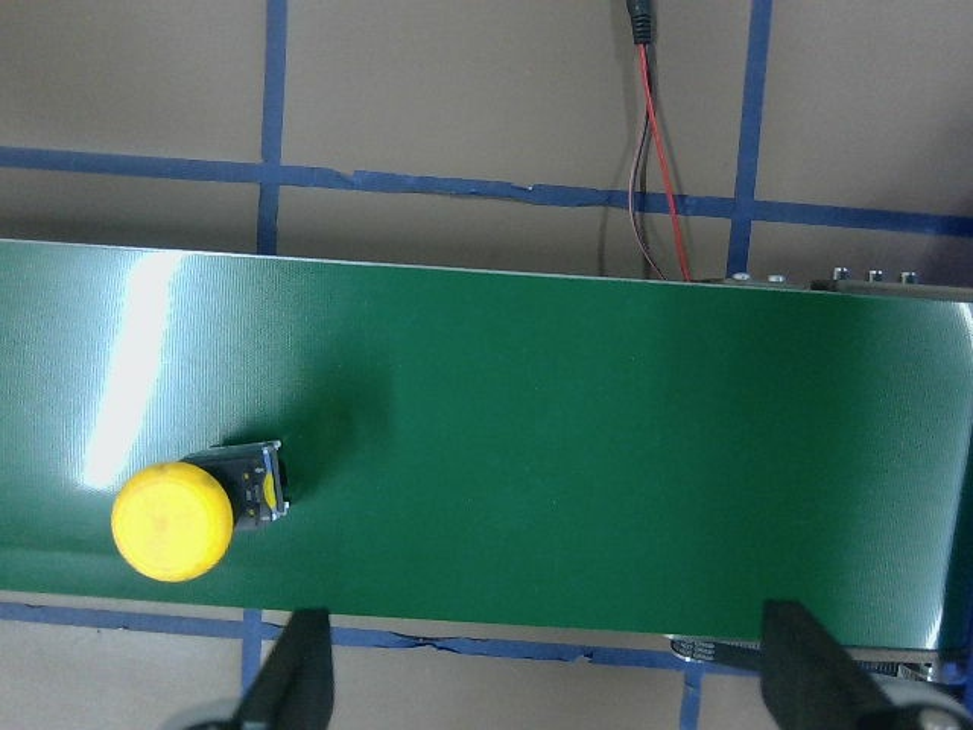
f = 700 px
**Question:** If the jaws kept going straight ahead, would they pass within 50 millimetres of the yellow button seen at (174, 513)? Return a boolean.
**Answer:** false

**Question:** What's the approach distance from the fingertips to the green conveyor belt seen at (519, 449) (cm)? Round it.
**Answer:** 14 centimetres

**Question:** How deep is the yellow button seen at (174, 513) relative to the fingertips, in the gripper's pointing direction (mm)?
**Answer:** 89 millimetres

